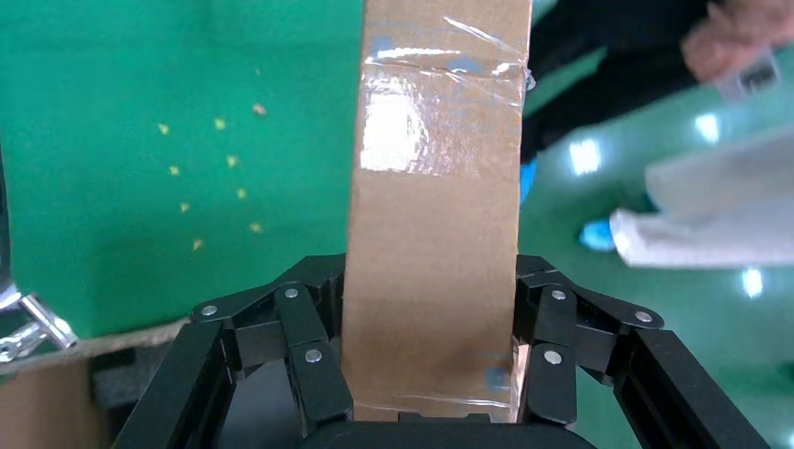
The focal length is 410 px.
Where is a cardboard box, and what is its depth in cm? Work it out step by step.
Position in the image: (433, 203)
Opposite edges: (351, 205), (517, 212)
Size in the image = √((517 − 351)² + (212 − 205)²) = 166 px
Real size ≈ 4.9 cm
Depth = focal length × real size ÷ size in the image = 410 × 4.9 ÷ 166 = 12.1 cm
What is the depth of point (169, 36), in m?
0.541
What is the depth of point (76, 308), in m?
0.493
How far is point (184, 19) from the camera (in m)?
0.547
